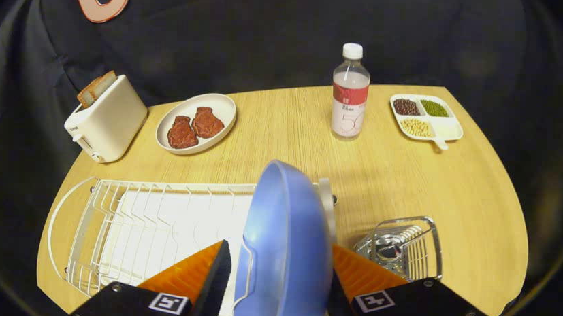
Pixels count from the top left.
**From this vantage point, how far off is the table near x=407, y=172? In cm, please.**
32.3

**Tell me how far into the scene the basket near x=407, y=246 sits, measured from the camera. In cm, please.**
23.6

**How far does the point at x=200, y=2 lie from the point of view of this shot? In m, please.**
0.395

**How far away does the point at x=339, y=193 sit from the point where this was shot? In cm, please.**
31.8

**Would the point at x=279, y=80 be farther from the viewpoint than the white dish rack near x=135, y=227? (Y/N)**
Y

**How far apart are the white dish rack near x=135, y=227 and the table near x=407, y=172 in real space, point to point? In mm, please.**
461

